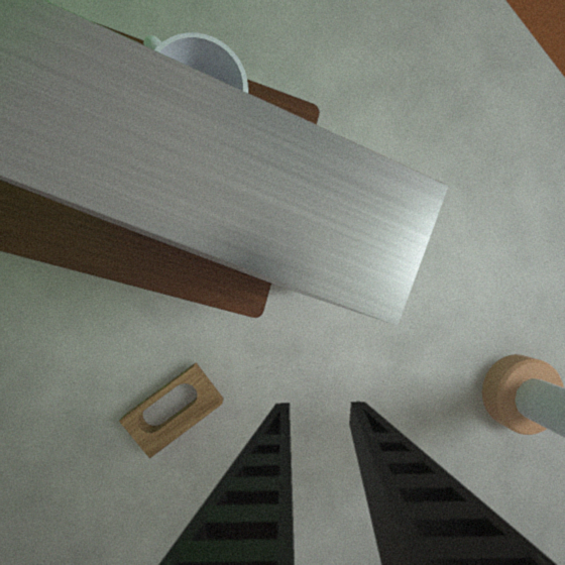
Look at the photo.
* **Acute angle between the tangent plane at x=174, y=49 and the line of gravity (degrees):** 0
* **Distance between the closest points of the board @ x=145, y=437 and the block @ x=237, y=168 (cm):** 10.8
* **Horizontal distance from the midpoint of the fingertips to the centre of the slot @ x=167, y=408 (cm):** 13.8
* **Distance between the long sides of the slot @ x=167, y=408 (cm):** 2.5
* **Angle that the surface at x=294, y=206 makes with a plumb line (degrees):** 90
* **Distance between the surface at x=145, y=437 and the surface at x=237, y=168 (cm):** 29.5
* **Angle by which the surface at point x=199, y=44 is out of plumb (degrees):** 0
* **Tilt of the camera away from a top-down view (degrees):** 7
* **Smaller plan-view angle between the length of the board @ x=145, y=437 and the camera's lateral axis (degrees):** 36
